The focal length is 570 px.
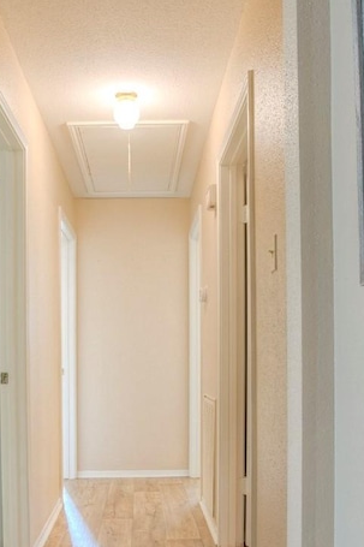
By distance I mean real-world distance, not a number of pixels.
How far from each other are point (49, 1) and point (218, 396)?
1.91 metres

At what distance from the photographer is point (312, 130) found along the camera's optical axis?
4.63 feet

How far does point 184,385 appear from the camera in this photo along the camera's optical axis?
16.3ft

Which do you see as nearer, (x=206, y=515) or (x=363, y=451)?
(x=363, y=451)

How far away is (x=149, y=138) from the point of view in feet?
12.7

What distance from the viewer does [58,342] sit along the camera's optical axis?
380 cm

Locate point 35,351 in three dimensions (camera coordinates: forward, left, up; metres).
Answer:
(3.01, 0.79, -0.42)

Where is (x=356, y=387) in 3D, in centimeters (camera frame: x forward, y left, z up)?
(118, -36, -24)

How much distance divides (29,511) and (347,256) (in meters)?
2.13

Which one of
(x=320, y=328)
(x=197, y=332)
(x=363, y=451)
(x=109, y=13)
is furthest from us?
(x=197, y=332)

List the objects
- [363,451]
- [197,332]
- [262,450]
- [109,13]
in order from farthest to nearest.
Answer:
[197,332] → [109,13] → [262,450] → [363,451]

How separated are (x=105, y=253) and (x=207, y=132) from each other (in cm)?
171

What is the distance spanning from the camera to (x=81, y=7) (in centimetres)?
248

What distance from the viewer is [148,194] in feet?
16.7

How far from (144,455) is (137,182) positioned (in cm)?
229

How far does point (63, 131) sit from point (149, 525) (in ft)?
8.22

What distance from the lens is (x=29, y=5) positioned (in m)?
2.46

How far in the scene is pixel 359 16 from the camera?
119cm

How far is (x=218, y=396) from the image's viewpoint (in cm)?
301

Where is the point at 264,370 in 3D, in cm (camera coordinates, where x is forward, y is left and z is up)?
(205, -30, -36)

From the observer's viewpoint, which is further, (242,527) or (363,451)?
(242,527)

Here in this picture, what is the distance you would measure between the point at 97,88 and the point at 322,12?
1886 mm

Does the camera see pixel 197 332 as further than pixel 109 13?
Yes
